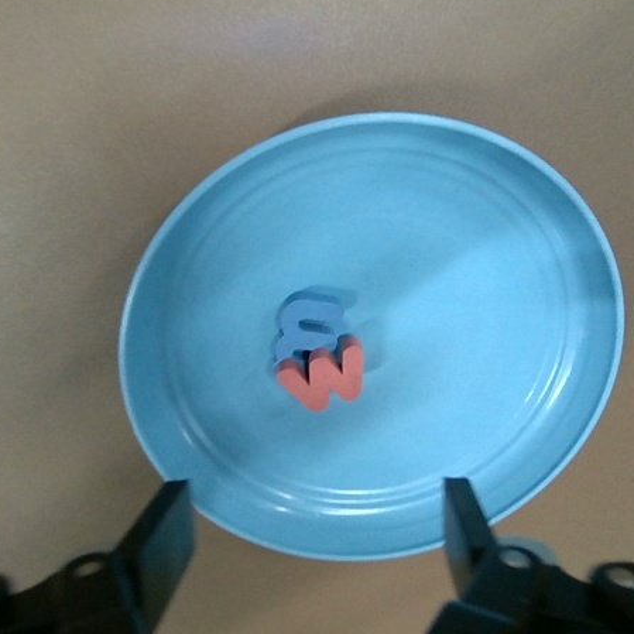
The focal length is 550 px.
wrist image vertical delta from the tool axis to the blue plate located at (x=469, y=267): 0.065 metres up
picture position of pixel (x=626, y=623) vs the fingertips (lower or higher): lower
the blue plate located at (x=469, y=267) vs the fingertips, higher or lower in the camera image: higher
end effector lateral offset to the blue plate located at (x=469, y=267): 0.058 metres right
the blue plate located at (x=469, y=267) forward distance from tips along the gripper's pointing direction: 0.066 metres
